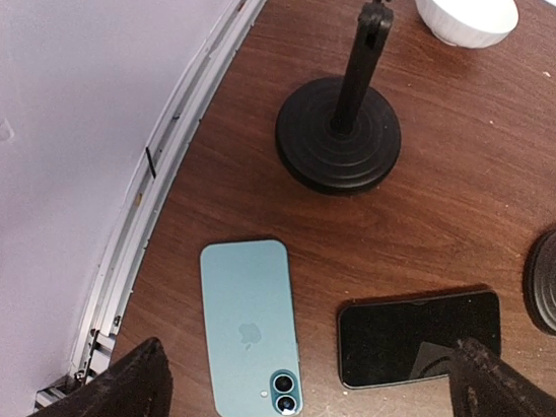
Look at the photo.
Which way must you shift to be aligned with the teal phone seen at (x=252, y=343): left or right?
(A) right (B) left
B

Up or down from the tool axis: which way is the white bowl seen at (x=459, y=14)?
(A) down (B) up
B

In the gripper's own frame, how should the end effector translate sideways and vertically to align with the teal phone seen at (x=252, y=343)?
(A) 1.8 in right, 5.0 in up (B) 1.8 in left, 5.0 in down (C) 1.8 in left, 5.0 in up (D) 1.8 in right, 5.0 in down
B

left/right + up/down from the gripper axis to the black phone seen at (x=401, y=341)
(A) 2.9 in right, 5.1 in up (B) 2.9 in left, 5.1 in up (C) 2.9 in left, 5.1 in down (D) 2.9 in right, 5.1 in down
D

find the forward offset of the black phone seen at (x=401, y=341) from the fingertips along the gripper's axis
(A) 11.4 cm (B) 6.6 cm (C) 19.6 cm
A

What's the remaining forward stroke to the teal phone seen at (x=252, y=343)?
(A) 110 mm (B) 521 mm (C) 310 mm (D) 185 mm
A

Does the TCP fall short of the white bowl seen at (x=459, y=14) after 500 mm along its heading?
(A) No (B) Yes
A

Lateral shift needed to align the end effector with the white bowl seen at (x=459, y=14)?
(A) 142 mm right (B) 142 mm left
A

